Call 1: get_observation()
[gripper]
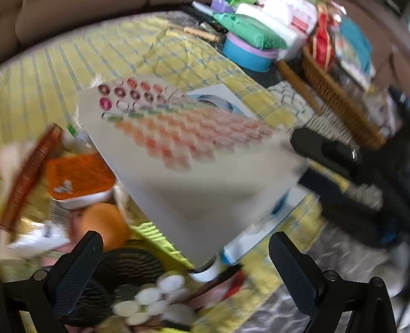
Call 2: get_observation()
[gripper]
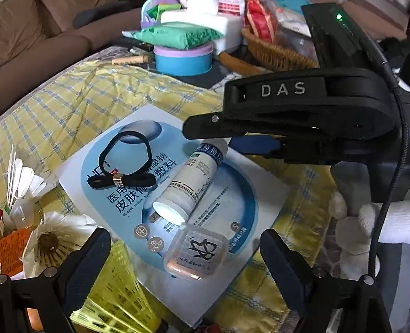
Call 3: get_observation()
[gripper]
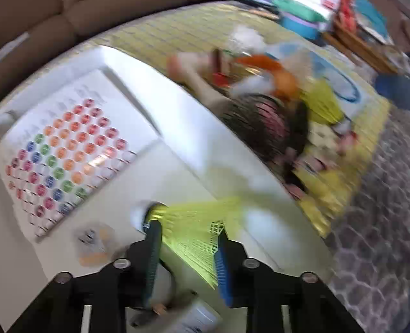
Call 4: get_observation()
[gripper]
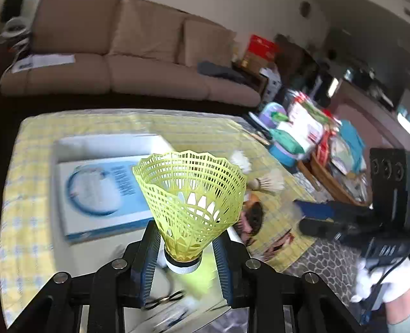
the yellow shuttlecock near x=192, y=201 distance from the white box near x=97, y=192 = 19 centimetres.
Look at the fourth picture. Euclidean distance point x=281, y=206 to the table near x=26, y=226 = 52 centimetres.
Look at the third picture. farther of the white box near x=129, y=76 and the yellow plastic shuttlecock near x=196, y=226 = The white box.
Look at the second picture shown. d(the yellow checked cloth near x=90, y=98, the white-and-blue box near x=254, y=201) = 28 centimetres.
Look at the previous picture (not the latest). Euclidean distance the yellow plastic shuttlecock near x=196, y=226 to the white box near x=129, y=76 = 16 centimetres.
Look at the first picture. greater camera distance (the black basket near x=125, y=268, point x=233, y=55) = Point x=233, y=55.
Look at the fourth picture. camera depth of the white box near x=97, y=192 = 25 centimetres.
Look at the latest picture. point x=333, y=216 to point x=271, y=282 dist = 16 centimetres.
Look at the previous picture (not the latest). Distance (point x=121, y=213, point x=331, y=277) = 21 centimetres.
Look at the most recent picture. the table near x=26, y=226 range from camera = 18 centimetres.
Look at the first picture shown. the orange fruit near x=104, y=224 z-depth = 13 centimetres.
